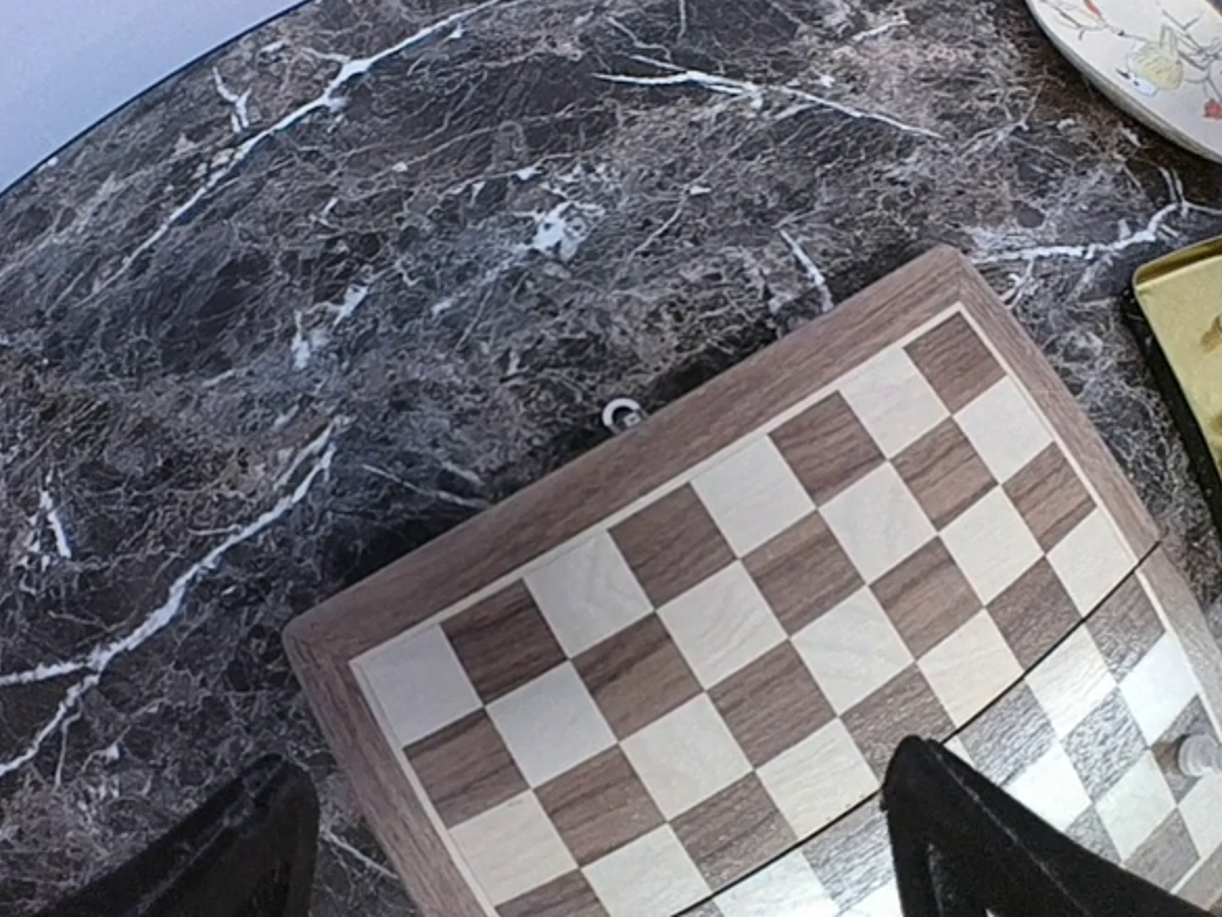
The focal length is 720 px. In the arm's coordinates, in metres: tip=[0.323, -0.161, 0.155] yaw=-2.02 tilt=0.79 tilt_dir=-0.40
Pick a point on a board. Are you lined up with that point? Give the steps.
Board: pixel (648, 677)
Spot straight below the gripper: (619, 737)
Gap right in the picture ≈ 0.009 m
Gap up in the picture ≈ 0.018 m
Picture right, in the arm's axes = (cos(yaw), sin(yaw)) = (cos(-2.02), sin(-2.02)) = (-0.434, -0.901)
Picture up, in the arm's axes = (-sin(yaw), cos(yaw)) = (0.901, -0.434)
Move = gap right * picture right + gap up * picture up = 0.009 * (-0.434, -0.901) + 0.018 * (0.901, -0.434) = (0.012, -0.016) m
Goal = tip + move = (0.323, -0.161) + (0.012, -0.016) = (0.335, -0.177) m
Length of the move = sqrt(0.012^2 + (-0.016)^2) = 0.02000 m
Lined up (within 0.02 m)? 0.02000 >= 0.02, so no
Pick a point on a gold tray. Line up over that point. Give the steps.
Gold tray: pixel (1185, 289)
Spot straight below the gripper: (619, 737)
Gap right in the picture ≈ 0.283 m
Gap up in the picture ≈ 0.166 m
Picture right, in the arm's axes = (cos(yaw), sin(yaw)) = (cos(-2.02), sin(-2.02)) = (-0.434, -0.901)
Picture up, in the arm's axes = (-sin(yaw), cos(yaw)) = (0.901, -0.434)
Move = gap right * picture right + gap up * picture up = 0.283 * (-0.434, -0.901) + 0.166 * (0.901, -0.434) = (0.027, -0.327) m
Goal = tip + move = (0.323, -0.161) + (0.027, -0.327) = (0.350, -0.488) m
Length of the move = sqrt(0.027^2 + (-0.327)^2) = 0.328 m
Lined up to begin with (within 0.02 m)? 0.328 >= 0.02, so no
